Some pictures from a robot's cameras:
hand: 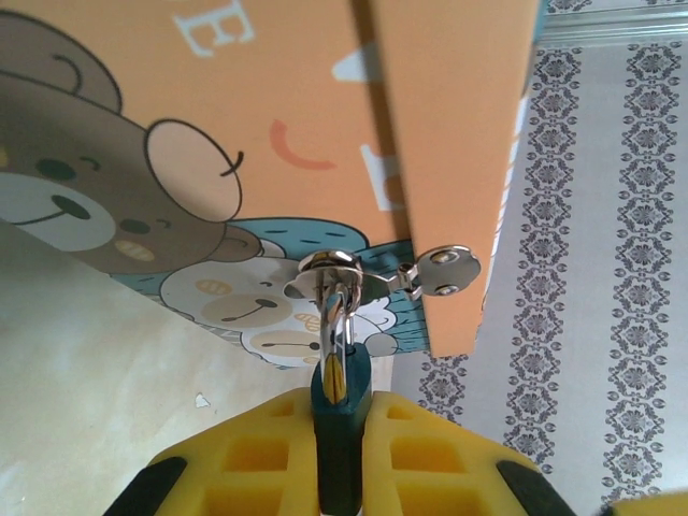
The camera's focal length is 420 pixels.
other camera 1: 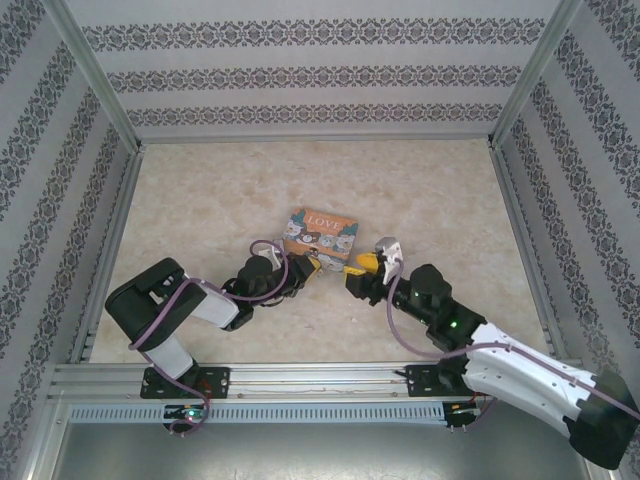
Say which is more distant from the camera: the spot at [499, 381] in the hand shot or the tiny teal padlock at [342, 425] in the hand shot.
spot at [499, 381] in the hand shot
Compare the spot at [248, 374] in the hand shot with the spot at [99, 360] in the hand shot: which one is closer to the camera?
spot at [99, 360] in the hand shot
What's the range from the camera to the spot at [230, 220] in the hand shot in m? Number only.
0.07
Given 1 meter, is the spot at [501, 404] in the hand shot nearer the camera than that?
yes
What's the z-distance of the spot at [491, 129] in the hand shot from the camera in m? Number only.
0.05
